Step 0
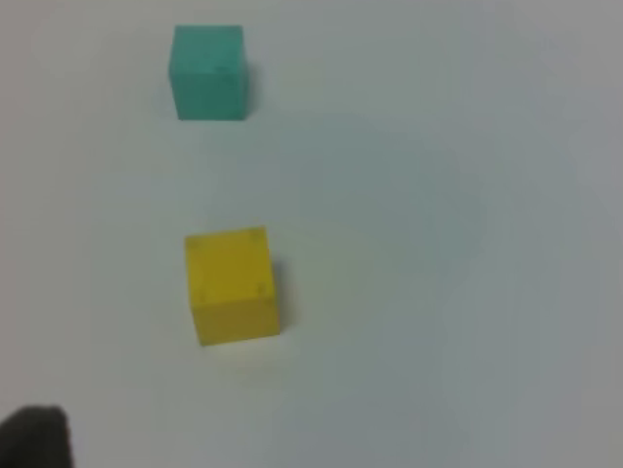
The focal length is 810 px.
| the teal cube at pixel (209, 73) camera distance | 18.3 in. |
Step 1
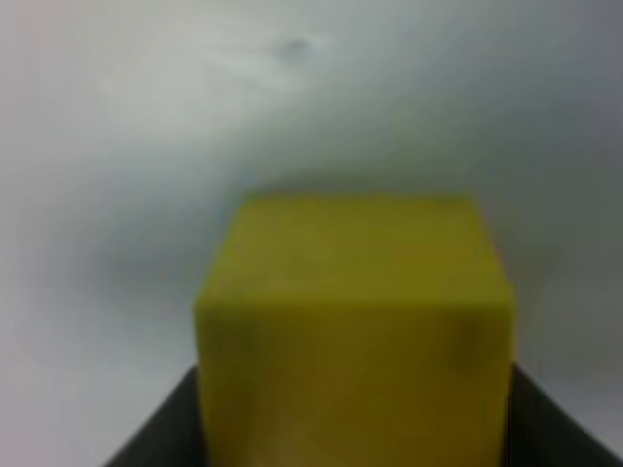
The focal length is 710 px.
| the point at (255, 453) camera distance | 3.9 in. |
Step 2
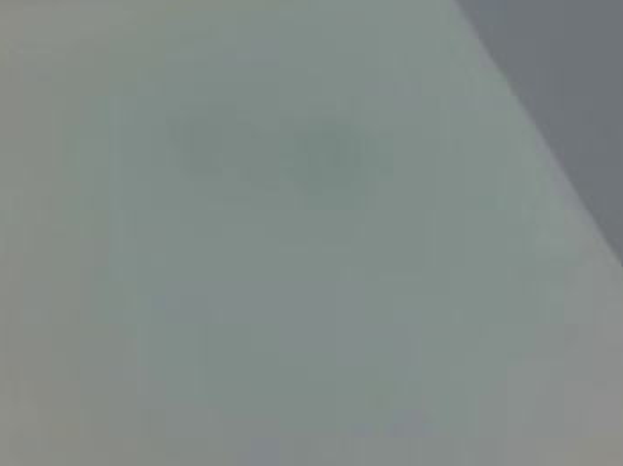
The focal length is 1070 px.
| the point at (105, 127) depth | 25.6 in. |
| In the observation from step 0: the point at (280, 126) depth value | 19.5 in. |
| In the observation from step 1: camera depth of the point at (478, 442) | 3.8 in. |
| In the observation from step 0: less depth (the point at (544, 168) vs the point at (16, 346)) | The point at (16, 346). |
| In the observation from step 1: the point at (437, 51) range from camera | 4.2 in. |
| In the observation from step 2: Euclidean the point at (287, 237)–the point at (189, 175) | 3.0 in. |
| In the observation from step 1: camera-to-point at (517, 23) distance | 4.1 in. |
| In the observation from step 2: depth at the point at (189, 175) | 24.6 in. |
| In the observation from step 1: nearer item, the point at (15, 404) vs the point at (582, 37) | The point at (582, 37). |
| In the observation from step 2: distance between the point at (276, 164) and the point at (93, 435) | 8.0 in. |
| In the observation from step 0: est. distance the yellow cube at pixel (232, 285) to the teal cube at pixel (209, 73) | 5.7 in. |
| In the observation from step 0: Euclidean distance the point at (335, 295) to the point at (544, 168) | 5.8 in. |
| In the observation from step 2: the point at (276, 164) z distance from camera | 24.9 in. |
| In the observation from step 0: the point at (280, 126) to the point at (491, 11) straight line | 7.0 in. |
